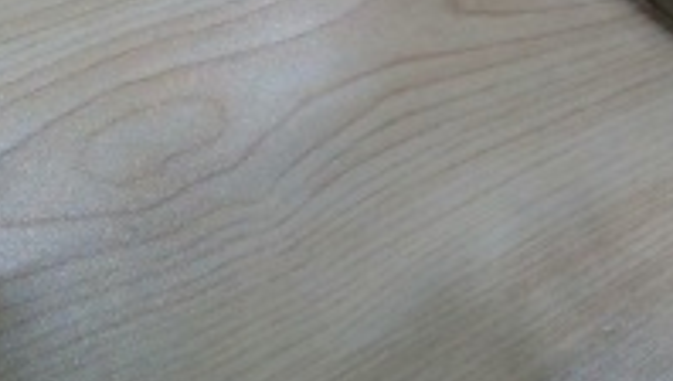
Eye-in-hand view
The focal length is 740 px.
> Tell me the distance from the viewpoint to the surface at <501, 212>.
12.6cm
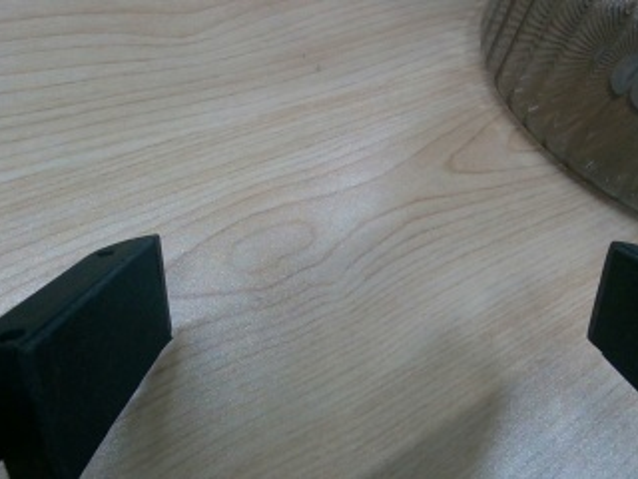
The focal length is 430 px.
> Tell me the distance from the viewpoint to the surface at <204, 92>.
14.8cm
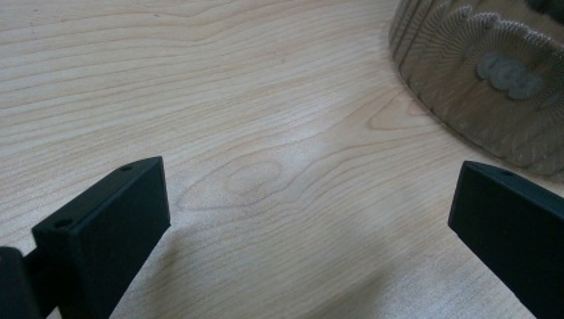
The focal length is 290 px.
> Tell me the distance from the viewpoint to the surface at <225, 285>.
9.7cm
